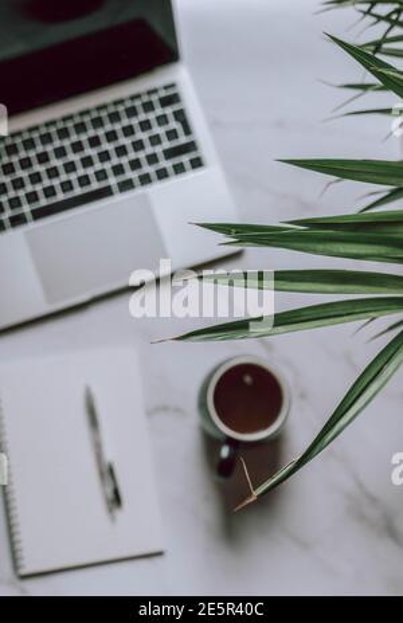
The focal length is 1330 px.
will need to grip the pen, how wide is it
The estimated width of the pen is 0.01 metres.
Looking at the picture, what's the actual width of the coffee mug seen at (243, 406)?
The estimated width of the coffee mug seen at (243, 406) is 0.09 metres.
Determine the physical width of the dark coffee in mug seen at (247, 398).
The estimated width of the dark coffee in mug seen at (247, 398) is 0.07 metres.
